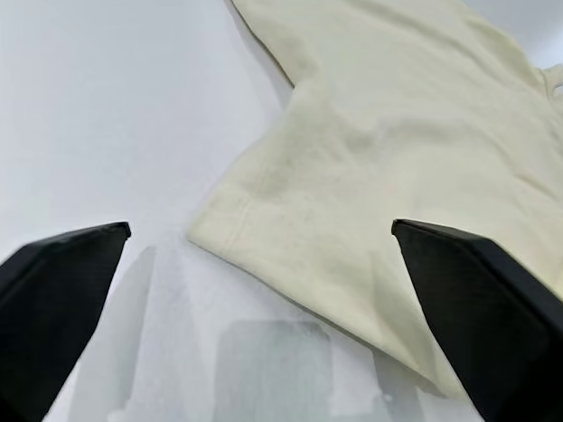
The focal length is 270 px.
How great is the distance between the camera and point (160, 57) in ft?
0.57

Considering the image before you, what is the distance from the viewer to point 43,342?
0.06 metres

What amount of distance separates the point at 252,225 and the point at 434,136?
16.3cm

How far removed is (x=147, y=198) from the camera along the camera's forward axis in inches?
5.12

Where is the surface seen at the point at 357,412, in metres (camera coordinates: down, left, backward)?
(0.084, -0.032, -0.110)

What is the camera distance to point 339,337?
12.0 centimetres

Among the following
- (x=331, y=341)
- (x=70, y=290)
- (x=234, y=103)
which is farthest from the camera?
(x=234, y=103)

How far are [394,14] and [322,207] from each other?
0.846ft

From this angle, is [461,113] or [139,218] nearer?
[139,218]

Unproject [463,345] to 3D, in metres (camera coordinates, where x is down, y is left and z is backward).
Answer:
(0.033, -0.044, -0.065)

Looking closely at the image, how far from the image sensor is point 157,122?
0.15 metres

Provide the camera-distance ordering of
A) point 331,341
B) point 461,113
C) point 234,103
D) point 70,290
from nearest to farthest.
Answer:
point 70,290, point 331,341, point 234,103, point 461,113

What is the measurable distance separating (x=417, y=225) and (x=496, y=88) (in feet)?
0.99

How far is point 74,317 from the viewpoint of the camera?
7.2cm

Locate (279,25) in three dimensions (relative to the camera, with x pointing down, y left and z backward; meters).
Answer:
(-0.139, 0.001, -0.214)

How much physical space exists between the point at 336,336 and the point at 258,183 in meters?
0.08

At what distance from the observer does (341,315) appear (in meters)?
0.12

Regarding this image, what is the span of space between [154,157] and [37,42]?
96mm

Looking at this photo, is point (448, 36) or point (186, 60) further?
point (448, 36)

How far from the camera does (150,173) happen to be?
5.37 inches

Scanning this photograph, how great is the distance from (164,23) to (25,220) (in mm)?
150

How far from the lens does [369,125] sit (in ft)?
0.60

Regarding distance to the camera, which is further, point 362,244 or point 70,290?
point 362,244
